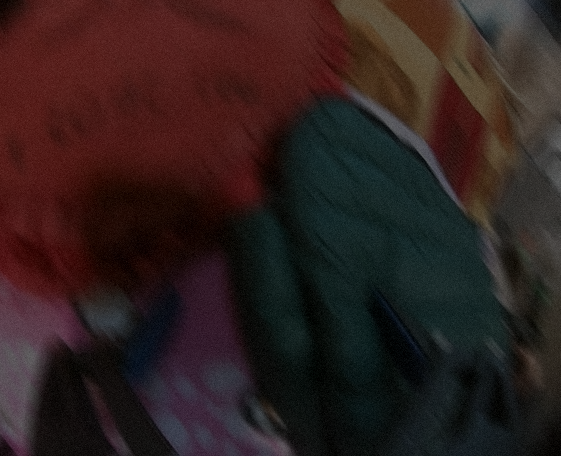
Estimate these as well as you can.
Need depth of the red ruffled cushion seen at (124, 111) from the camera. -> about 2.6 in
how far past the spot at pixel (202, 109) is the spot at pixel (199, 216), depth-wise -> about 0.9 in
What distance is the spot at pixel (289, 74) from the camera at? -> about 5.4 in
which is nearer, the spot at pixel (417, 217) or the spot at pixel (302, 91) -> the spot at pixel (417, 217)
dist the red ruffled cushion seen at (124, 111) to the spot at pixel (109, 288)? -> about 3.4 in
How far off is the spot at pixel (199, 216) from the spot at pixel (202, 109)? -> about 2.2 in
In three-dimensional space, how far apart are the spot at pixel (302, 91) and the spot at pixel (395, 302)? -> about 6.4 in
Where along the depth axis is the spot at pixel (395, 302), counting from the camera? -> about 3.7 in
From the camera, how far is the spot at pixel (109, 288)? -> about 3.5 in
